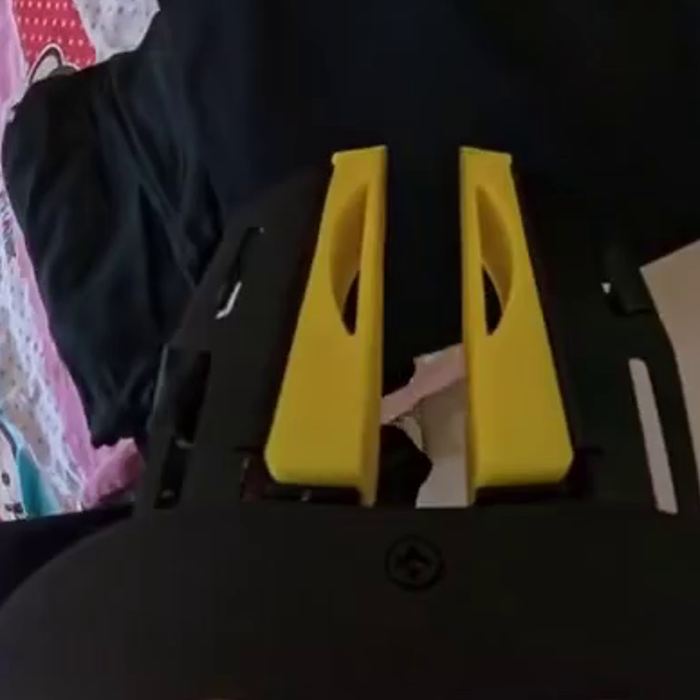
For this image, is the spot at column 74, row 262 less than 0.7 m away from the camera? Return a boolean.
true
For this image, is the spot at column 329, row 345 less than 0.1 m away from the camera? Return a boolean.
true
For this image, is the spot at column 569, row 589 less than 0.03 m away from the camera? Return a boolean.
false
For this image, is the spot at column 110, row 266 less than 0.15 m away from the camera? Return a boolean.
false
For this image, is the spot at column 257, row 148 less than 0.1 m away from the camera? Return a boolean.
false
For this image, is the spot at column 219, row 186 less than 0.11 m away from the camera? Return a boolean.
false
